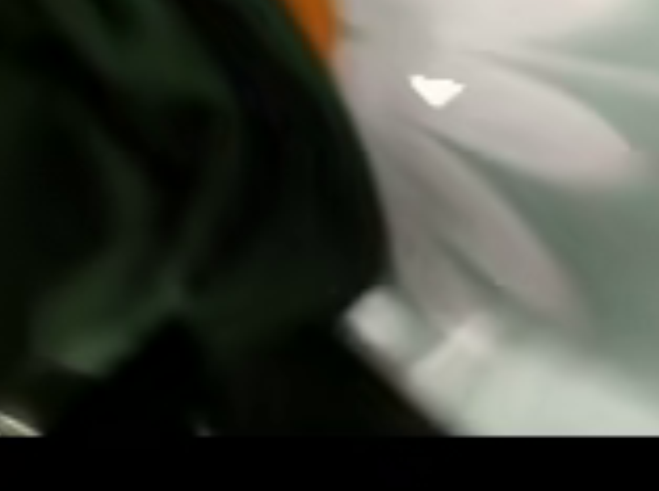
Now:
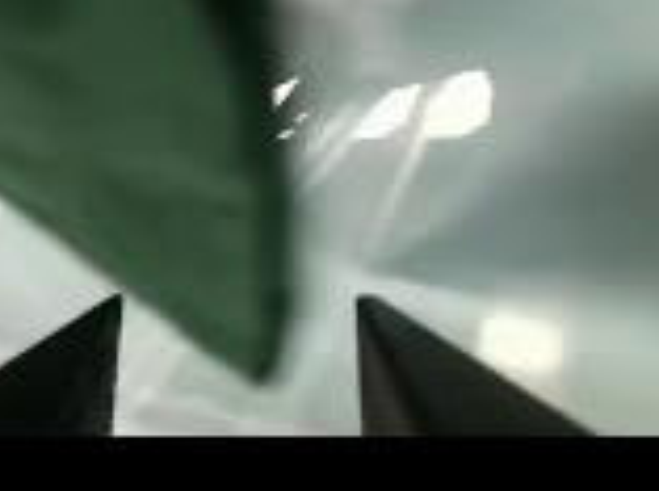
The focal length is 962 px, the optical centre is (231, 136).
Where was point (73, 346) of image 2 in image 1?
on the gripper
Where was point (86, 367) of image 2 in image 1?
on the gripper
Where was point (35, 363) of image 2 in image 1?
on the gripper
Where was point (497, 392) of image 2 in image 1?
on the gripper
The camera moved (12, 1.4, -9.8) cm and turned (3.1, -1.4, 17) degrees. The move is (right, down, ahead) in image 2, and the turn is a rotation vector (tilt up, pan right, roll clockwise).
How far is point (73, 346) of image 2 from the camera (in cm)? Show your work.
Same point in image 1: it moves with the camera, so can't triangulate
Depth by eye ≈ 16.4 cm
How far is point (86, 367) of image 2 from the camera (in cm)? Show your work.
Same point in image 1: it moves with the camera, so can't triangulate
Depth by eye ≈ 15.9 cm
